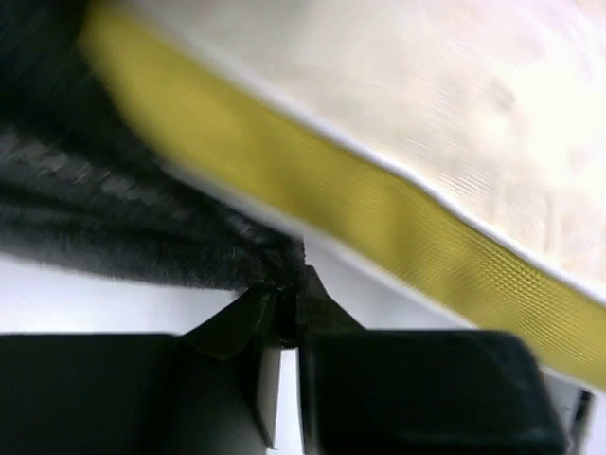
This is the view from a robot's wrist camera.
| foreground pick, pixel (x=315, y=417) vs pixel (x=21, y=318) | Pixel (x=315, y=417). |
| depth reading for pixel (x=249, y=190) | 156mm. |
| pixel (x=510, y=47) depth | 235mm. |
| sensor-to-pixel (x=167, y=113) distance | 147mm. |
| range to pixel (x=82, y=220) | 148mm. |
